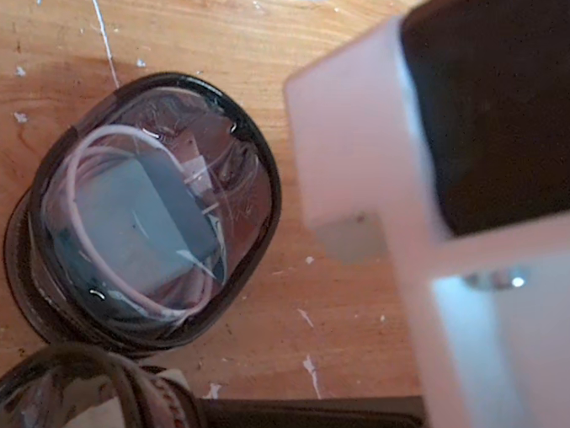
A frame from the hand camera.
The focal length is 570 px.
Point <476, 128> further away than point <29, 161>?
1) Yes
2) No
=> 2
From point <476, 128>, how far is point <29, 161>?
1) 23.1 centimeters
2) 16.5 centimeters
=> 2
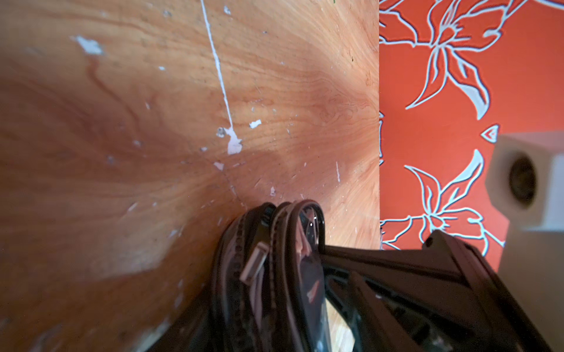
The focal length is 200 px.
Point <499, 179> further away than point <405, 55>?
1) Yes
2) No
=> 2
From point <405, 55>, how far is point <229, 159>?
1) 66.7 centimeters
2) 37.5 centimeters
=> 1
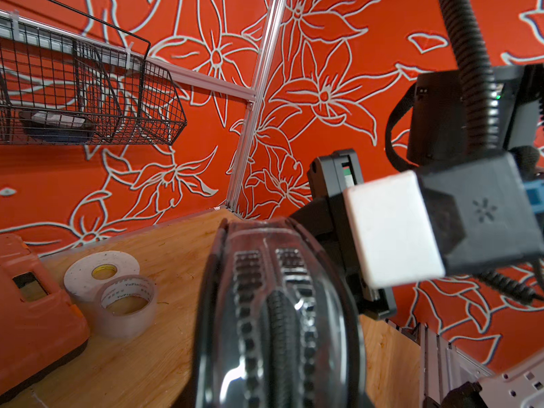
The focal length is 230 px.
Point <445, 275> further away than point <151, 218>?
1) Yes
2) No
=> 2
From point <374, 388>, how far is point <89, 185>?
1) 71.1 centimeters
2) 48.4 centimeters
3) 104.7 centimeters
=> 1
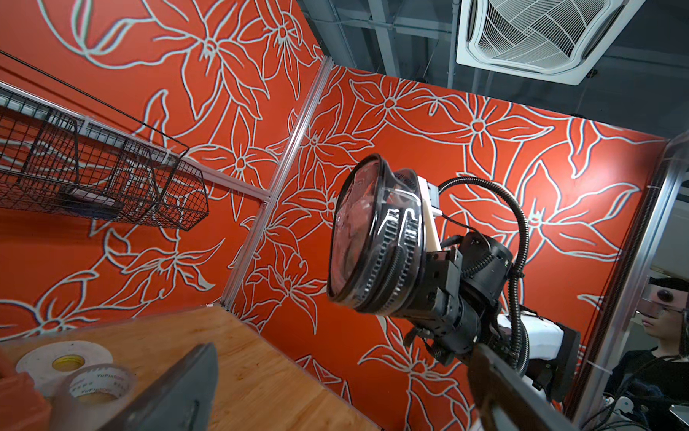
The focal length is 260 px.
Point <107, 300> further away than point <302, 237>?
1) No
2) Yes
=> 1
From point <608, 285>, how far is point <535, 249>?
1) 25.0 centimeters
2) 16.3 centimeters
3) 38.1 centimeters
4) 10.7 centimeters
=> 2
